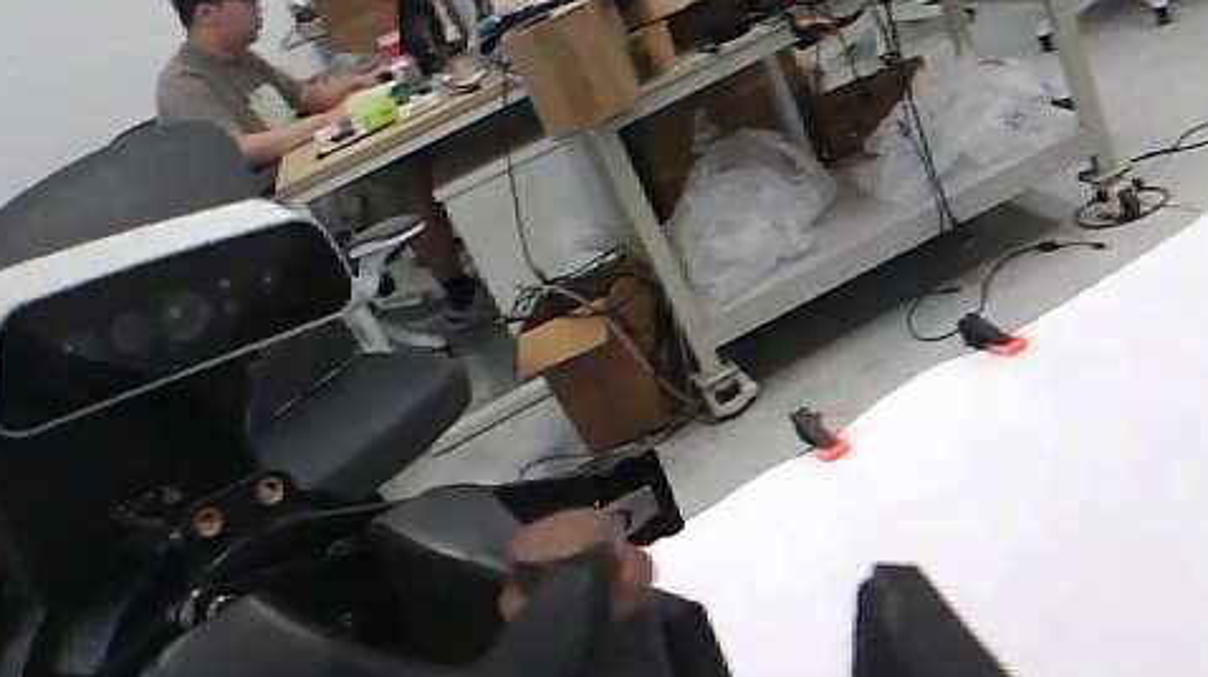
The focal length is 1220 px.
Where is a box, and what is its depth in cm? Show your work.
Location: (572, 56)
Edges: (554, 14), (601, 120)
Span in pixels = √((601 − 554)² + (120 − 14)²) = 116 px
Actual span ≈ 22.3 cm
Distance = focal length × actual span ÷ span in pixels = 1220 × 22.3 ÷ 116 = 234.5 cm
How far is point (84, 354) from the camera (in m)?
0.219
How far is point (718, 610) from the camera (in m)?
0.658
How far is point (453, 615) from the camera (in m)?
0.181
